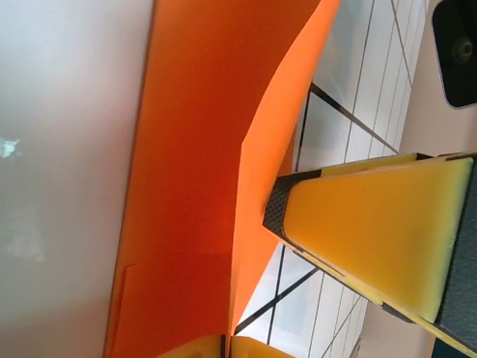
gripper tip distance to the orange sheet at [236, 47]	76 mm
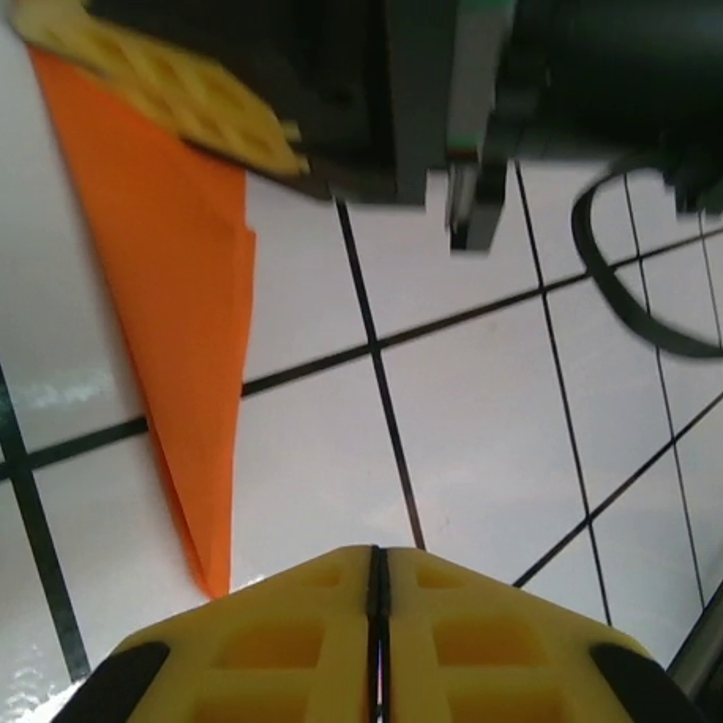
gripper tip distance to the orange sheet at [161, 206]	95 mm
